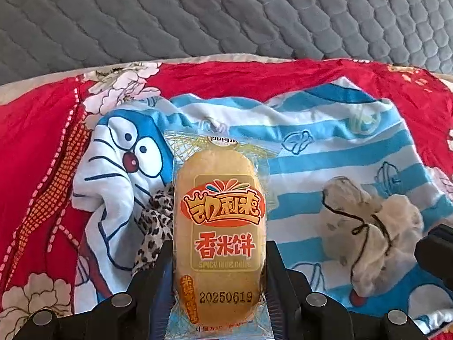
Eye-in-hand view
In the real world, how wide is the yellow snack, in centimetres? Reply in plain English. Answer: The yellow snack: about 3.7cm.
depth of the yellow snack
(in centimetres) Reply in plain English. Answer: It's 11.3cm away.
